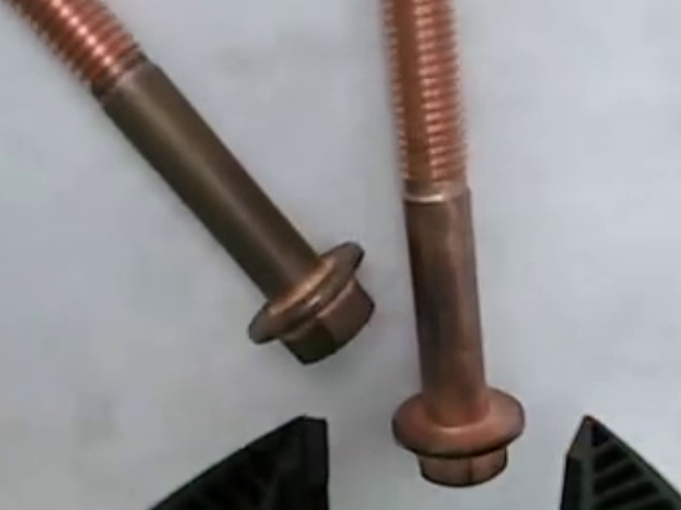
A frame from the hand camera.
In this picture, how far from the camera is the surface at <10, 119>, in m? It's roughly 0.136 m from the lens.
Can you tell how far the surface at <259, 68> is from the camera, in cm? 13.2 cm or so.
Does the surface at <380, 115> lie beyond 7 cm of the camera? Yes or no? Yes
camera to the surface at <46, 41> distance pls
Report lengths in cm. 12.5 cm.
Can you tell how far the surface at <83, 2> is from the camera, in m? Its depth is about 0.123 m.
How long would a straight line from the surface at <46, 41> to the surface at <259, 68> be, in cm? I get 3.0 cm.
